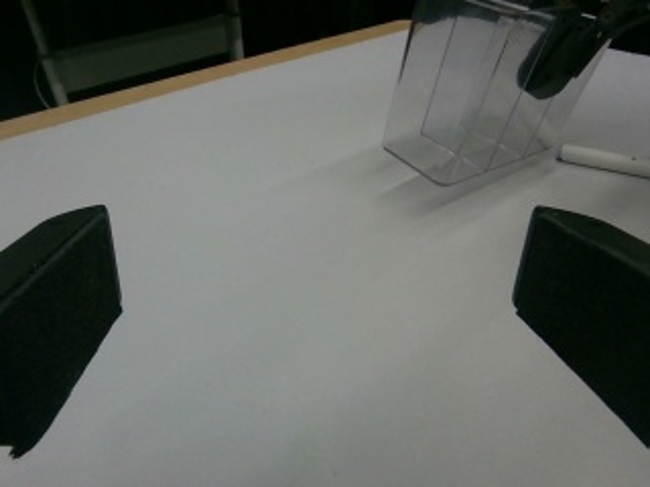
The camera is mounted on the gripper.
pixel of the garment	No garment in this image.
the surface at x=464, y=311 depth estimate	240 millimetres.
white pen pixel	x=636, y=165
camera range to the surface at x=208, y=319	231 millimetres.
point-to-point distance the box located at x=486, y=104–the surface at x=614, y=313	225 millimetres.
